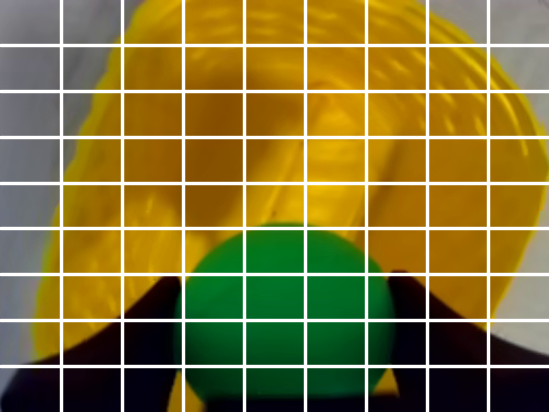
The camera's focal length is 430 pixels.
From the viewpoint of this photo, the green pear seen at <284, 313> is 108 mm away.
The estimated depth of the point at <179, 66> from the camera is 191 mm.
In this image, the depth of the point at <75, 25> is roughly 232 mm.
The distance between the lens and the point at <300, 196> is 254 mm.
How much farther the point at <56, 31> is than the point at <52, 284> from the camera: 81 mm.
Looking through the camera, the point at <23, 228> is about 255 mm away.
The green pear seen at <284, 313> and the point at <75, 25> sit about 230 mm from each other.
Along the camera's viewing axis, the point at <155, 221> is 225 mm out.
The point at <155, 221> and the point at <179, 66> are 85 mm apart.
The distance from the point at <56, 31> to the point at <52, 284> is 174 mm.
